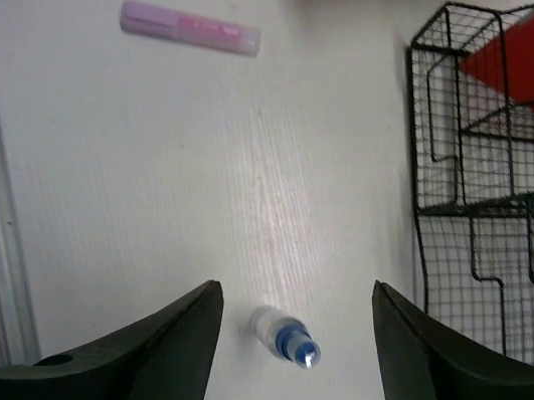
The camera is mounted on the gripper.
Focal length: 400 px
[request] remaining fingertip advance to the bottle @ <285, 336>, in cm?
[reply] 3.9 centimeters
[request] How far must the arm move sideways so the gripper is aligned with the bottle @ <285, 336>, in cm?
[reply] Left 1.3 centimeters
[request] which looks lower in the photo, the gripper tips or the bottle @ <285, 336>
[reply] The bottle @ <285, 336>
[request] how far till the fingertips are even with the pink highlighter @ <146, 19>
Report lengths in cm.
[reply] 27.7 centimeters
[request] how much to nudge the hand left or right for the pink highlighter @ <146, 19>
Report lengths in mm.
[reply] Left 138 millimeters
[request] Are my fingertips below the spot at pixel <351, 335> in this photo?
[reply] No
